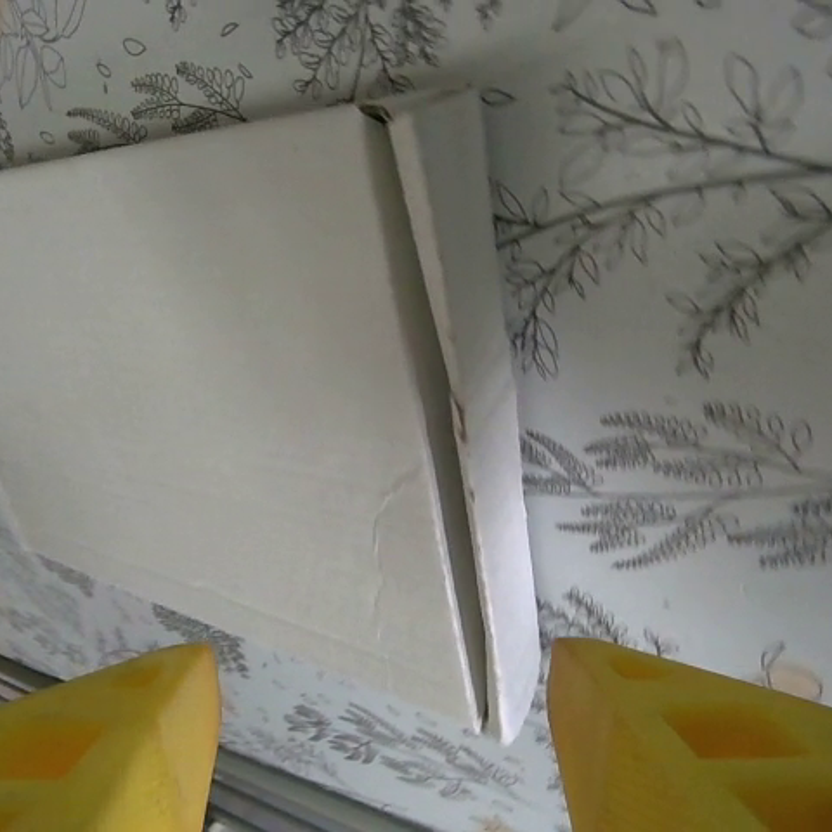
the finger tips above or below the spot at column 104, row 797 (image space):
above
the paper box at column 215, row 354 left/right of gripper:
left
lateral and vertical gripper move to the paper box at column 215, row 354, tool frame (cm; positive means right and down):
(-3.2, -2.7)
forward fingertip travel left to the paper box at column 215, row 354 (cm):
5.5
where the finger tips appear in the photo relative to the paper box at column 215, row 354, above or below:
below
